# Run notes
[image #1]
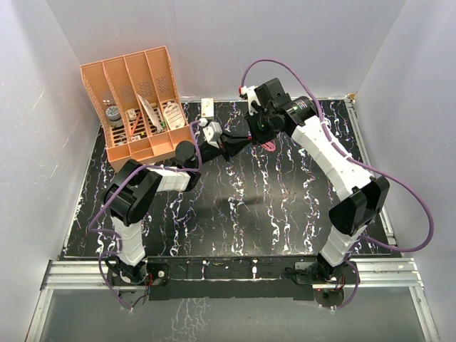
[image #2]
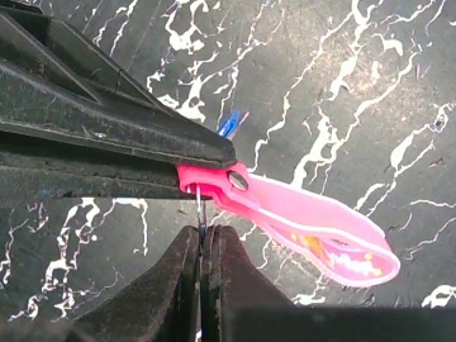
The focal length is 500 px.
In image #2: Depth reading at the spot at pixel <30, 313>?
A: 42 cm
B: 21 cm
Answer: A
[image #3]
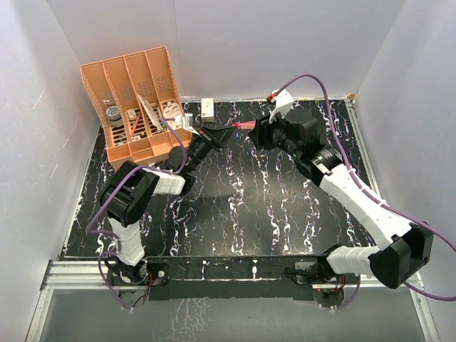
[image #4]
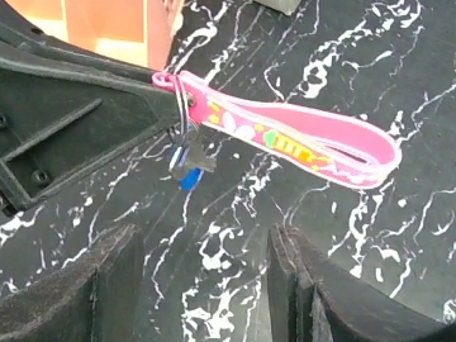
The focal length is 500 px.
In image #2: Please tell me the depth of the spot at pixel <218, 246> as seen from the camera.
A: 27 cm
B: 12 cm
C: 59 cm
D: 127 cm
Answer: B
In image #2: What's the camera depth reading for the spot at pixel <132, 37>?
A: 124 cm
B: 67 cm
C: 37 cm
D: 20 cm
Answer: C
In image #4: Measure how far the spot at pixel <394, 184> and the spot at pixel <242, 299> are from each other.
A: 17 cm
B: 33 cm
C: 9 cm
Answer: A
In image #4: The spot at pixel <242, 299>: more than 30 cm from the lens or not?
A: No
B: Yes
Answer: B
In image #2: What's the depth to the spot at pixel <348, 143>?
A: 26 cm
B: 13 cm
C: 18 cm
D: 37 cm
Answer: D
